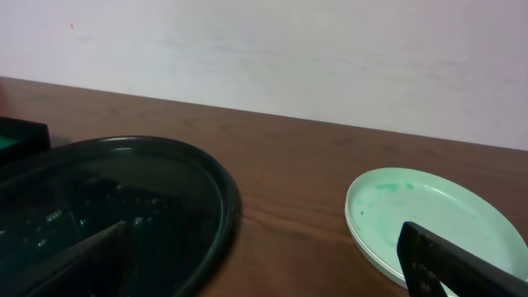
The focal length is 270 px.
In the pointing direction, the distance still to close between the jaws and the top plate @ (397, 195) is 23.3 centimeters.
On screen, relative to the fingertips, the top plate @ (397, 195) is higher.
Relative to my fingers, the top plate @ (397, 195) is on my right.
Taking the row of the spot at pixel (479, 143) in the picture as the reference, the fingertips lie below it.
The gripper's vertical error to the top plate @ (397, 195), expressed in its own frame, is 13.9 centimeters down.
